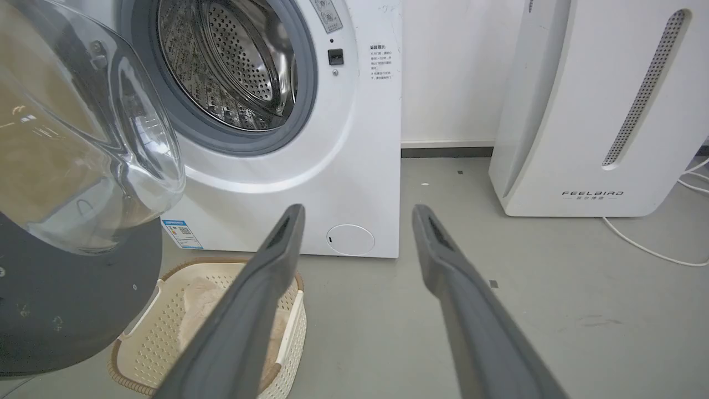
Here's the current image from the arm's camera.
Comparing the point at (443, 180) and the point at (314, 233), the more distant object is the point at (443, 180).
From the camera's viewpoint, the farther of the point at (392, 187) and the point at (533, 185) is the point at (533, 185).
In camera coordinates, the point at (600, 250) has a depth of 647 mm.
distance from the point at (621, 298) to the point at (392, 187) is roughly 548 mm
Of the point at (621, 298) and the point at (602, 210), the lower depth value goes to the point at (621, 298).
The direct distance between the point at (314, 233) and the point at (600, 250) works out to 700 mm.
